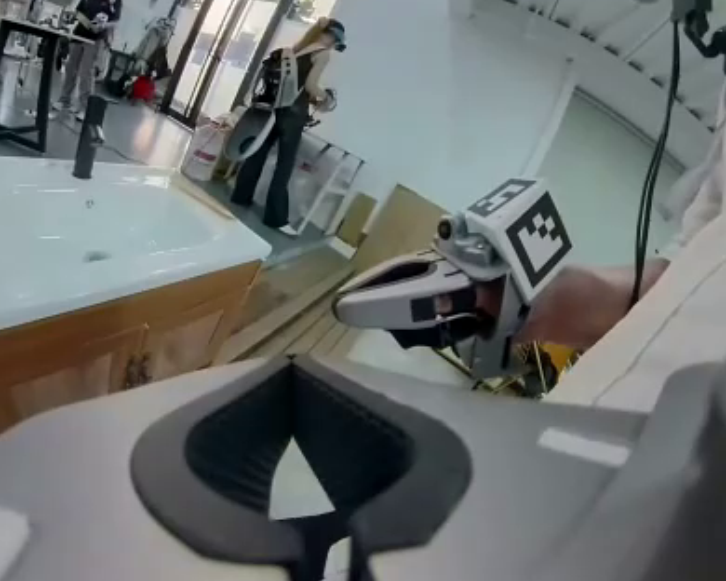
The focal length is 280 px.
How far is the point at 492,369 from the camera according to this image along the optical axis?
25.3cm

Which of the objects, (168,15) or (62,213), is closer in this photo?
(62,213)

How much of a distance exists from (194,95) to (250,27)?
1.288 meters

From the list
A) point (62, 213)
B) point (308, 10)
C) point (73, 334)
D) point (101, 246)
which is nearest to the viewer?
point (73, 334)

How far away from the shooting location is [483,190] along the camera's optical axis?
7.362 ft

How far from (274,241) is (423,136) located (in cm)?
154.9

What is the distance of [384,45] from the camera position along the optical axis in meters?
1.972

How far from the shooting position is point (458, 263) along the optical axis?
0.231 m

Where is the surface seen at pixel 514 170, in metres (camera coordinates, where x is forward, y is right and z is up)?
(2.134, 1.293, 0.915)

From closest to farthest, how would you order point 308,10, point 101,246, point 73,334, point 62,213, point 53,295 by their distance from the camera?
point 53,295 → point 73,334 → point 62,213 → point 101,246 → point 308,10

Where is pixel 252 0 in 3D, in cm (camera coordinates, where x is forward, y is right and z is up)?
(230.8, -130.0, 387.5)

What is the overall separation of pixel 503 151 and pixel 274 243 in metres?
1.979

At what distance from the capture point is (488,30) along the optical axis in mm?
1764

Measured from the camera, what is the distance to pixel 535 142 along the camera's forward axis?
79.55 inches

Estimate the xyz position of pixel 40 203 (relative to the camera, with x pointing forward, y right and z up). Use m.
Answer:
(0.266, -0.543, 0.115)

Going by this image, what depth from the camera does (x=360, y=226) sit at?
100.24 inches

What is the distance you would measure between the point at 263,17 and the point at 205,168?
2.572 m

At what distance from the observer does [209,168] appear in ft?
6.336

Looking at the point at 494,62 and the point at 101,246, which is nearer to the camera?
the point at 101,246

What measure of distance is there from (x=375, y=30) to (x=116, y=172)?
8.843ft

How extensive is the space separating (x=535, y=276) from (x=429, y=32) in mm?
2811

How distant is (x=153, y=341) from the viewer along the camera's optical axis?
42.4 centimetres

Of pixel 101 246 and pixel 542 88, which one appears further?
pixel 542 88
